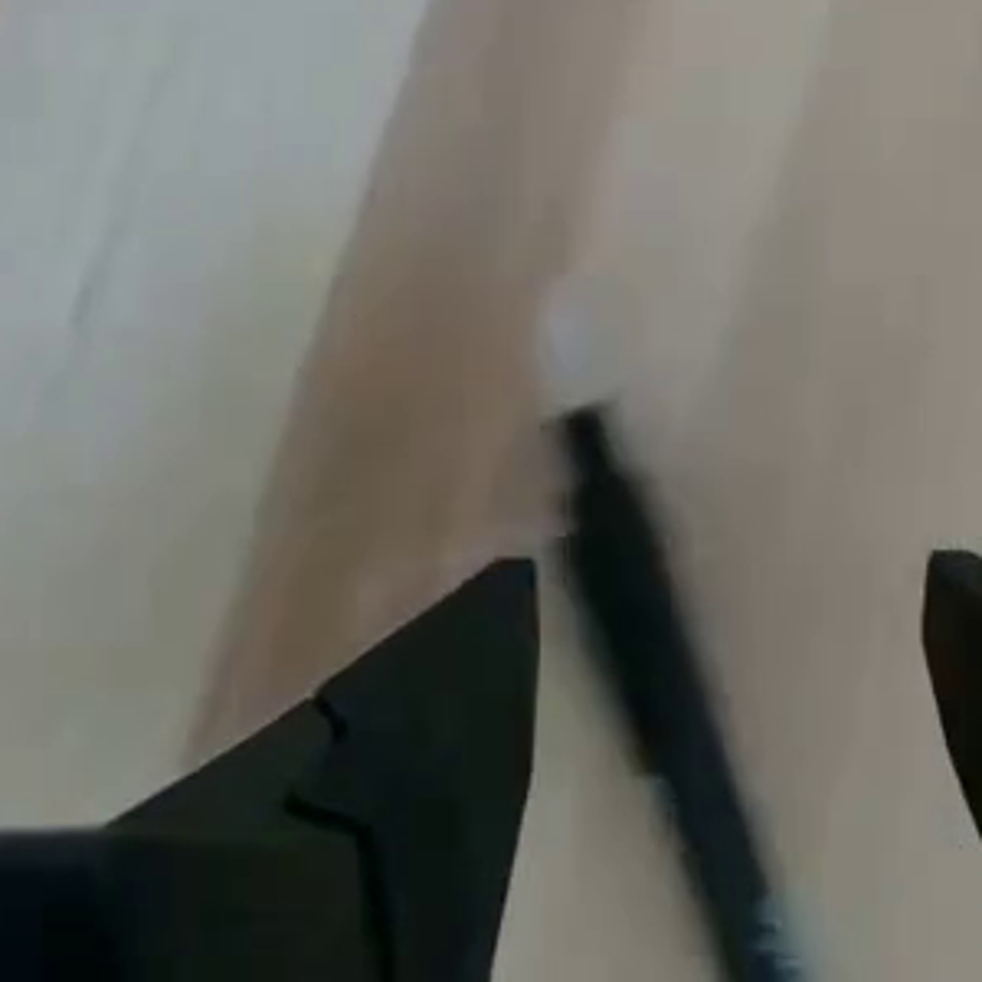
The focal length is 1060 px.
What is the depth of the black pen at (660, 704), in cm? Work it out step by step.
Real size ≈ 1.1 cm
Opposite edges: (624, 717), (708, 689)
Apparent size = √((708 − 624)² + (717 − 689)²) = 89 px
Distance = focal length × real size / apparent size = 1060 × 1.1 / 89 = 13.1 cm
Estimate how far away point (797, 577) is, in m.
0.132
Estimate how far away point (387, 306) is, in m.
0.116
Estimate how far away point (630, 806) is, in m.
0.128
